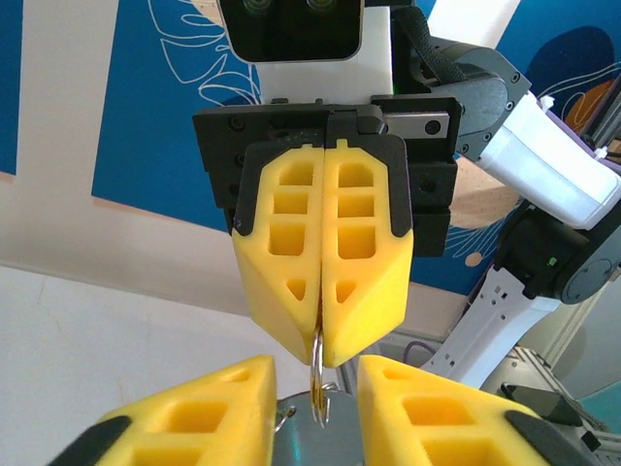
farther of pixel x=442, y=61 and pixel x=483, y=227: pixel x=483, y=227
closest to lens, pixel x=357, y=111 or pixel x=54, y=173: pixel x=357, y=111
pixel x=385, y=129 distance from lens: 13 cm
